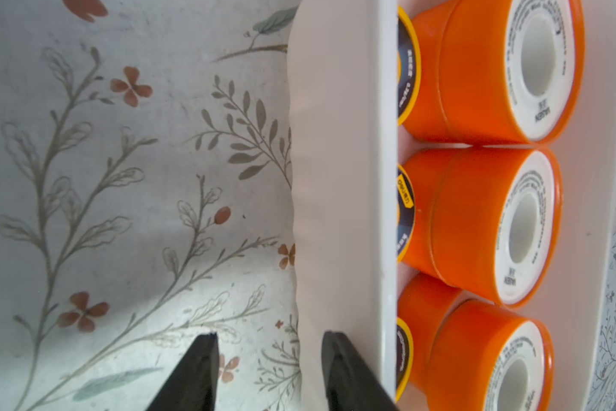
In the left-right direction, how far is the orange spool at column 501, row 41 from the fingers? -> 3.1 in to the right
Tell me the up/down offset of the orange spool at column 501, row 41 relative to the end effector's line of sight in the wrist image. -> 3.3 in up
How far forward along the gripper's pointing direction does the orange spool at column 501, row 41 sit relative to the gripper's fingertips? -> 1.9 in
